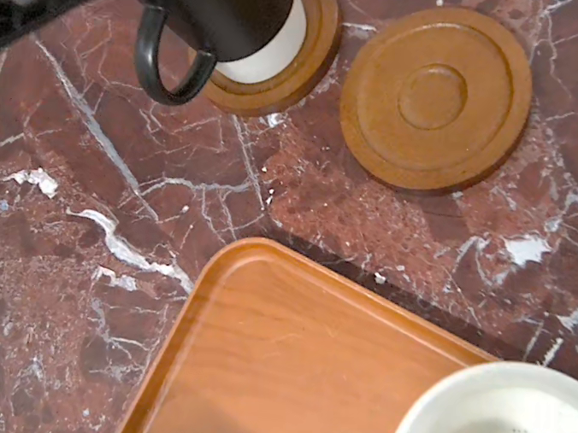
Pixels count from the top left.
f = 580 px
Query: how wide is the brown wooden coaster at x=439, y=81, more than 2in? (Y/N)
Result: Y
